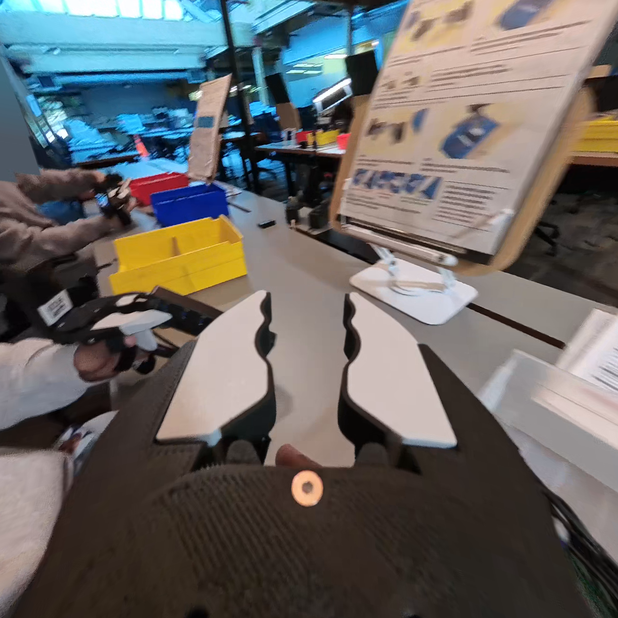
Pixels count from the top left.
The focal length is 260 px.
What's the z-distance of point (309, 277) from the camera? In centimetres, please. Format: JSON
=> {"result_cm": 63.8}
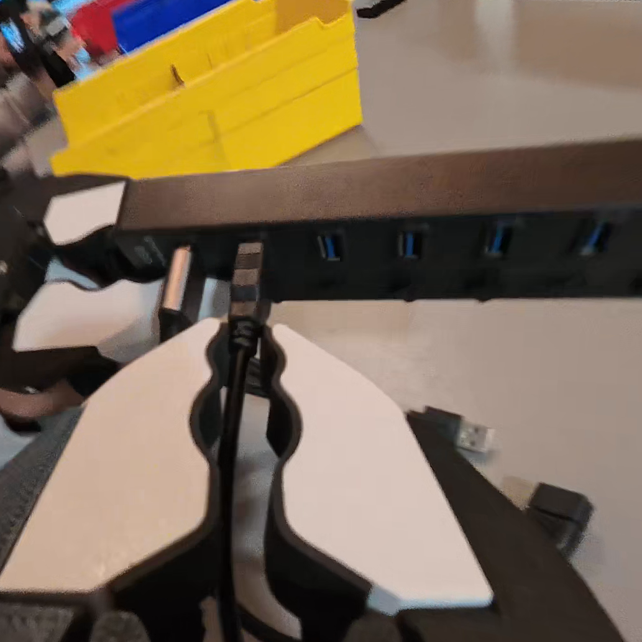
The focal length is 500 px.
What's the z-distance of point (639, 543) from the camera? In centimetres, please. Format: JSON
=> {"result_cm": 19.3}
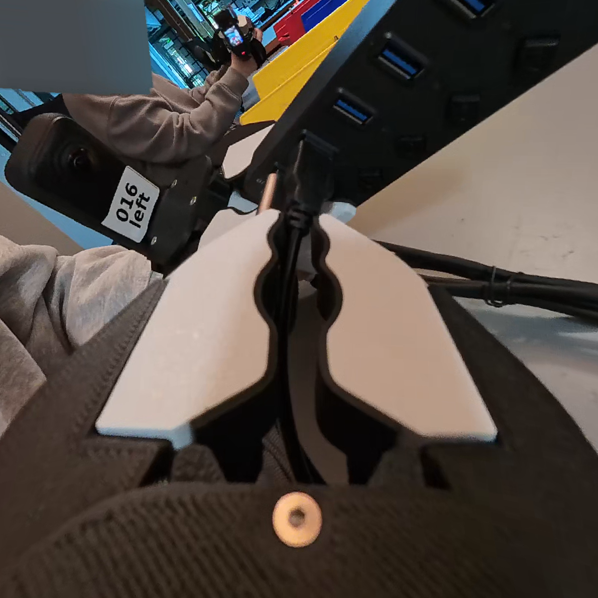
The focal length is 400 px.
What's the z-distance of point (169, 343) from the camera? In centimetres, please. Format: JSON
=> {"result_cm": 8.2}
